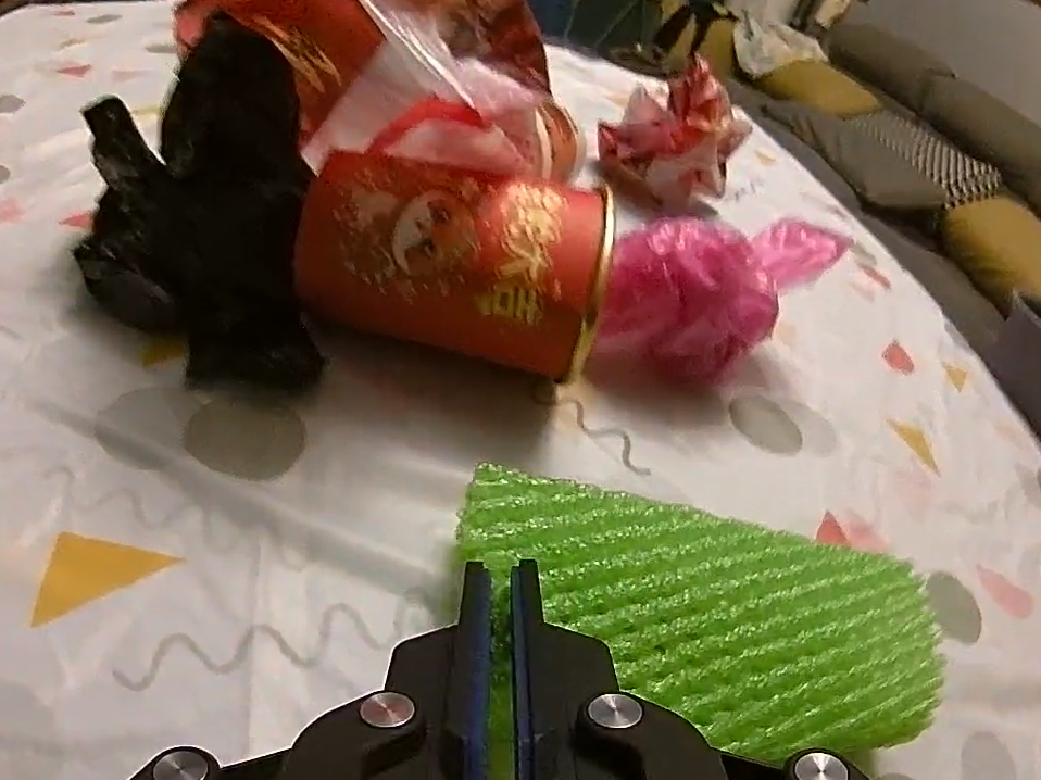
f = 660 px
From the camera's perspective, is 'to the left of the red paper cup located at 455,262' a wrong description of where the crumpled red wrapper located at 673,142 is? Yes.
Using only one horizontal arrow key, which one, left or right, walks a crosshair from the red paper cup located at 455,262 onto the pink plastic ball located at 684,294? Right.
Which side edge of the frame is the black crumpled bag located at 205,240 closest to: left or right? Left.
